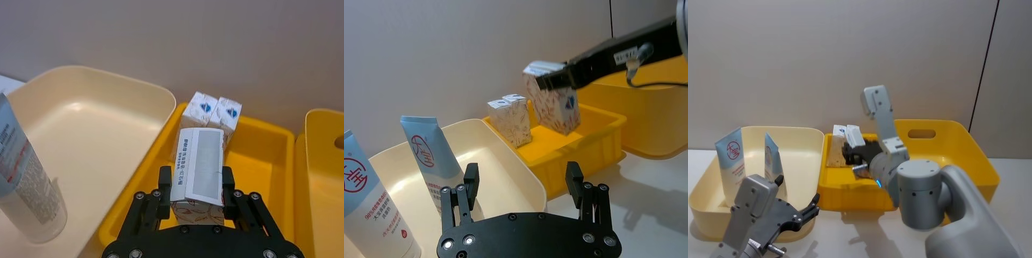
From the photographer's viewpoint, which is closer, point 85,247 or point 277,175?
point 85,247

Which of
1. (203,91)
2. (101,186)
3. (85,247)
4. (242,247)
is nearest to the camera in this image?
(242,247)

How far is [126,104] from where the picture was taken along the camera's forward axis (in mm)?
453

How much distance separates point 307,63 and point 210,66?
0.421 feet

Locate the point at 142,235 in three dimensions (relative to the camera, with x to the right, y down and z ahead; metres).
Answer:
(-0.014, 0.053, 0.118)

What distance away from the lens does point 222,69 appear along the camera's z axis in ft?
1.132

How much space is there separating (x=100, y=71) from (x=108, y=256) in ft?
1.230

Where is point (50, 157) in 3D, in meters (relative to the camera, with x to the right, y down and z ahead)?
(-0.191, 0.045, 0.384)

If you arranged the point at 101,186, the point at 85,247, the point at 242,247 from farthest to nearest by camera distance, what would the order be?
the point at 101,186, the point at 85,247, the point at 242,247

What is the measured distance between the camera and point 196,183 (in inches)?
5.96

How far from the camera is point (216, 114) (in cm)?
31.4

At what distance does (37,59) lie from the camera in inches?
19.00

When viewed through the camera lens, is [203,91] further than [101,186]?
Yes

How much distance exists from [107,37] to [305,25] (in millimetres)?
286

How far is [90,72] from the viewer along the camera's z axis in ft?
1.448

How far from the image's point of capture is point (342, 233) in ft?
1.016

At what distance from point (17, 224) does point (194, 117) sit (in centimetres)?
22.7

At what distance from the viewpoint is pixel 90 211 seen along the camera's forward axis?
320mm

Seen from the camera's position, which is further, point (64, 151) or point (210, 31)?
point (64, 151)

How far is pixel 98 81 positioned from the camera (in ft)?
1.465

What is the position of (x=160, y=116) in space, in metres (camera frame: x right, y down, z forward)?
(-0.020, -0.022, 0.430)

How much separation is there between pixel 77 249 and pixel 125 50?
0.952ft
